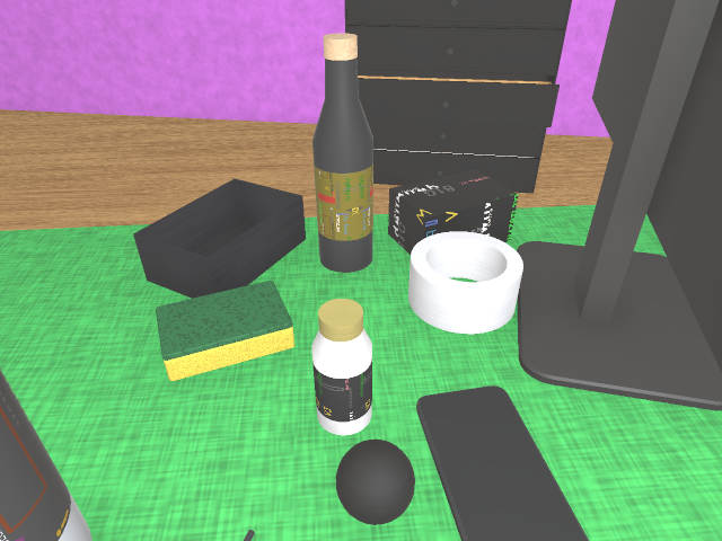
What's the distance to the bottle at pixel (x=342, y=367) from the camera position? Use centimeters. Don't use digits.
Answer: thirty-four centimetres
Which object lies further away from the lens, the box at pixel (x=450, y=209) or the surface at (x=281, y=325)?
Answer: the box at pixel (x=450, y=209)
Quick check: how far is the box at pixel (x=450, y=209) from the surface at (x=31, y=396)? Use centimeters. Don't use digits.
Answer: forty-two centimetres
Need depth of the surface at (x=394, y=500) from the camera. Use centimeters. Don't use digits.
Answer: thirty centimetres
Tell me which of the surface at (x=522, y=89) and the surface at (x=31, y=396) is more distant from the lens.
Answer: the surface at (x=522, y=89)
distance camera the surface at (x=676, y=212)
Use centimeters. Don't use digits.
Answer: thirty-five centimetres
